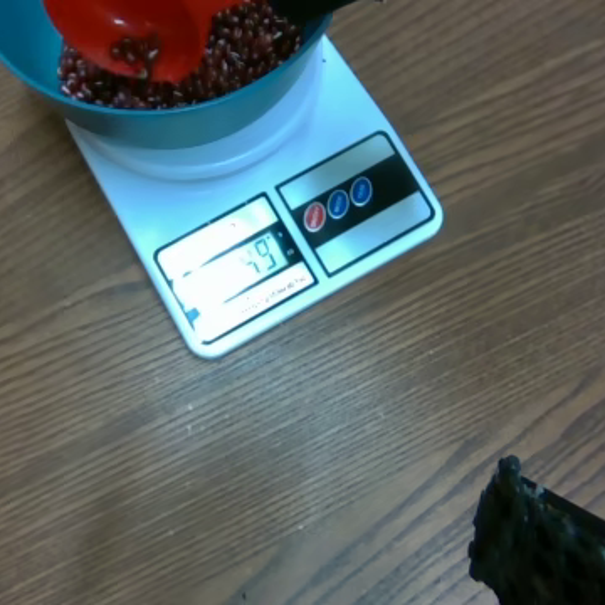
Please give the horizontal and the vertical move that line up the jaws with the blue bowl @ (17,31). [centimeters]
Left 9.7 cm and up 7.5 cm
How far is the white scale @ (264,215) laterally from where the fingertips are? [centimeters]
Right 2.0 cm
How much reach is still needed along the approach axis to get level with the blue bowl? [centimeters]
21.3 cm
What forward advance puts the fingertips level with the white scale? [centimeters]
20.4 cm
